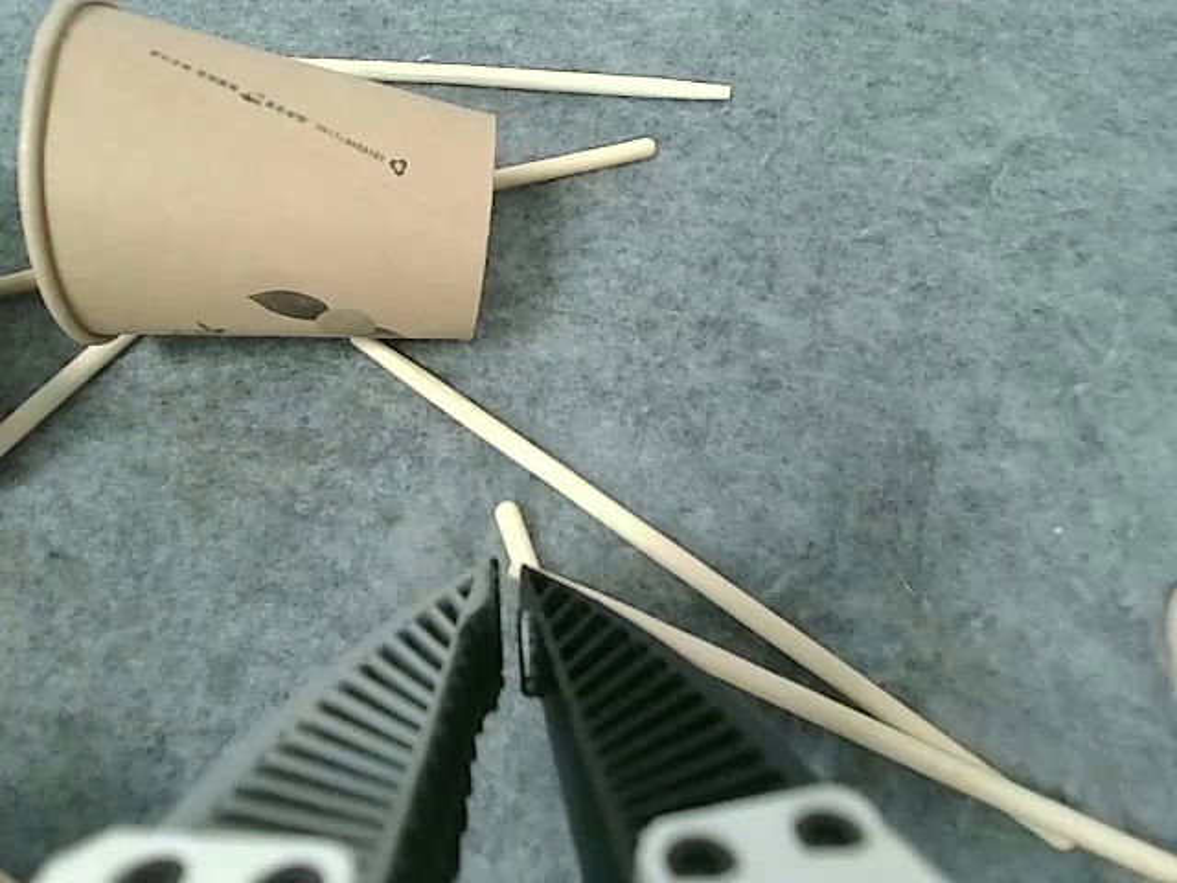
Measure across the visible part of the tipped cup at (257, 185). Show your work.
True span ≈ 5.0 cm
Edge pixels: (257, 50), (257, 335)
Apparent span = 335 - 50 = 285 px
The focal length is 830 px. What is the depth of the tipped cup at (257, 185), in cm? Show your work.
Depth = focal length * true span / apparent span = 830 * 5.0 / 285 = 14.6 cm
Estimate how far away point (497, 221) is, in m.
0.19
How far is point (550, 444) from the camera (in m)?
0.17
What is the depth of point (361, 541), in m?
0.17
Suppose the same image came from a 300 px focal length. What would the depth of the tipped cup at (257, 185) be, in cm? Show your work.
Depth = focal length * true span / apparent span = 300 * 5.0 / 285 = 5.3 cm
